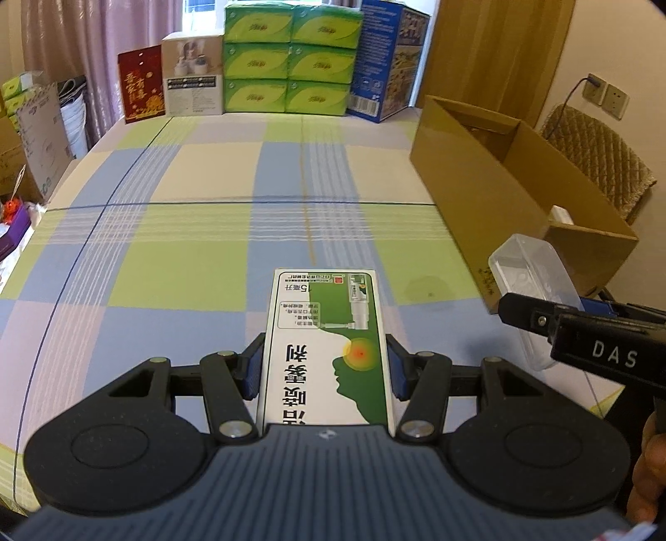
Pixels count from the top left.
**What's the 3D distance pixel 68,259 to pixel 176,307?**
0.179 metres

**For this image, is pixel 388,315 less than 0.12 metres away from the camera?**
No

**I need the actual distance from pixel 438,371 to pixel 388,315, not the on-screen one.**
0.207 metres

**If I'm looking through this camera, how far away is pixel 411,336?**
0.281 metres

